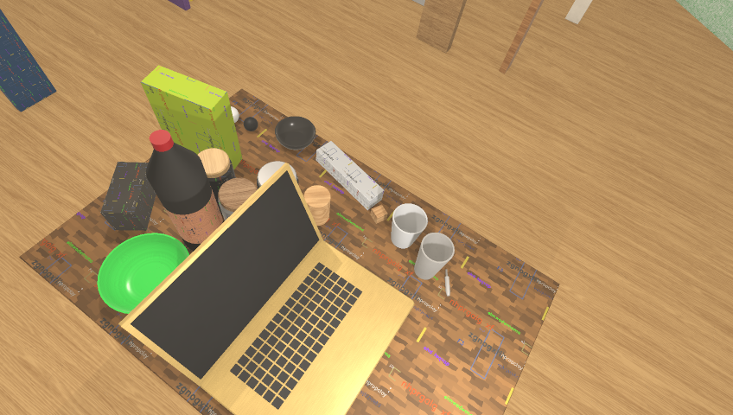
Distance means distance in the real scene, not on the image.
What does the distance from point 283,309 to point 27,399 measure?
1.087 meters

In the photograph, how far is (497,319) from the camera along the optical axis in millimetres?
860

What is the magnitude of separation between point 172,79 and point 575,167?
1882 millimetres

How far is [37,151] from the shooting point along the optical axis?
1.750 m

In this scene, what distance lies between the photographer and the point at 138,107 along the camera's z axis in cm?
193.5

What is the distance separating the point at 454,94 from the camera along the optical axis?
7.306ft

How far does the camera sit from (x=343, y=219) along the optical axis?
94.3 cm

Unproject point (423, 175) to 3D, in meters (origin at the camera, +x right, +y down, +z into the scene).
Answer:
(0.267, -0.150, 1.919)

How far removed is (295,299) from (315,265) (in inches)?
3.21

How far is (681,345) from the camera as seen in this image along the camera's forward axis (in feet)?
5.328

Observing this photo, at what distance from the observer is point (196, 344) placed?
688mm

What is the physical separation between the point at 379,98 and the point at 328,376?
165.3 centimetres

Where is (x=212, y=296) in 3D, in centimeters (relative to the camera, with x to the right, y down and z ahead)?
(-25.6, 14.7, 68.5)

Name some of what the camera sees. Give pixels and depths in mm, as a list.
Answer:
- cylinder [318, 203]: 862 mm
- box [129, 197]: 828 mm
- bowl [295, 132]: 1054 mm

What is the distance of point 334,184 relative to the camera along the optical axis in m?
0.989

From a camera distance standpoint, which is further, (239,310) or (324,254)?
(324,254)

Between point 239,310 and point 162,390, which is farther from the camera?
point 162,390

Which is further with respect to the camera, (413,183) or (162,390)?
(413,183)
